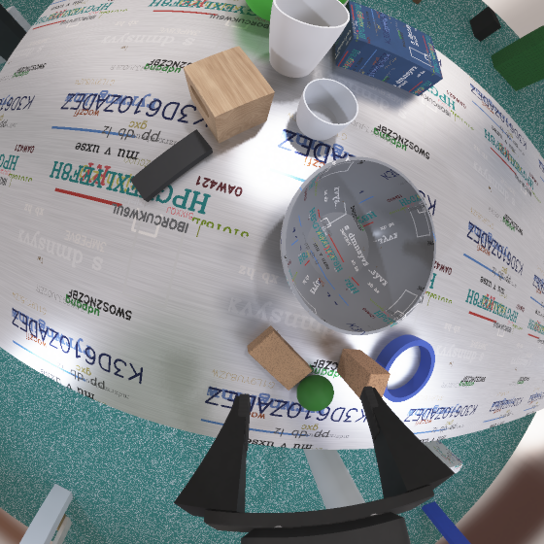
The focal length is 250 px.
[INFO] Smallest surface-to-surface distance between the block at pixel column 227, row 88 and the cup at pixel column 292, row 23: 0.040 m
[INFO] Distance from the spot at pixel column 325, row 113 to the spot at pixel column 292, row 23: 0.117 m
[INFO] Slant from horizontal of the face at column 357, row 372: 90°
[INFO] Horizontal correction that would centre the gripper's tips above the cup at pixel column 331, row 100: 0.234 m
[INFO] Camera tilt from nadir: 10°
